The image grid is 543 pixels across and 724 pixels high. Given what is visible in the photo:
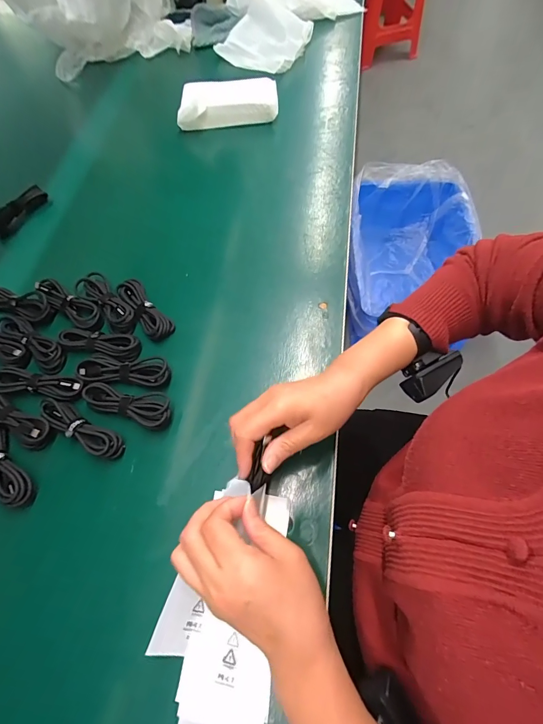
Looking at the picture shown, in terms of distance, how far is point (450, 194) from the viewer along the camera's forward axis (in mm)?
1397

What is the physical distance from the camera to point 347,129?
0.652 m

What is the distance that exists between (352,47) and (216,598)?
1.069m

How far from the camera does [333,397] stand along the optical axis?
32.0 cm

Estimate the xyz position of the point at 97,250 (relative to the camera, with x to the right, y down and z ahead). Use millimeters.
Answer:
(-288, -186, 586)

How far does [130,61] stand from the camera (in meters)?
0.776

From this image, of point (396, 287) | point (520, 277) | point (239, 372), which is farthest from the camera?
point (396, 287)

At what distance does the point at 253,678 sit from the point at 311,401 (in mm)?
239

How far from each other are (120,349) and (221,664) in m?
0.338

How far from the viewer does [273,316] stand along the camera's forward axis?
479 mm

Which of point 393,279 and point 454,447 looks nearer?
point 454,447

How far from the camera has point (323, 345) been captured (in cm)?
44.4

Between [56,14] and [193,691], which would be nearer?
[193,691]

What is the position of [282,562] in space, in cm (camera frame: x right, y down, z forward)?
(0.8, 14.5, 25.5)

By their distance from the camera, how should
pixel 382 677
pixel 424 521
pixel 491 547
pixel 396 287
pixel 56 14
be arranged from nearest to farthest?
pixel 491 547 → pixel 424 521 → pixel 382 677 → pixel 56 14 → pixel 396 287

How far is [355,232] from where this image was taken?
1.233 meters

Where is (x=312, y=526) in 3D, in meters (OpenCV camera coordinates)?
(0.040, 0.163, 0.350)

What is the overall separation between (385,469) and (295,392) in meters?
0.147

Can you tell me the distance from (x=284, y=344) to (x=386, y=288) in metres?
1.133

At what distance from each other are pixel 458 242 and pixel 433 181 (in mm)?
306

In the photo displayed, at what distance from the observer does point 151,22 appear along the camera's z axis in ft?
2.491

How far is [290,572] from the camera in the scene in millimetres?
252
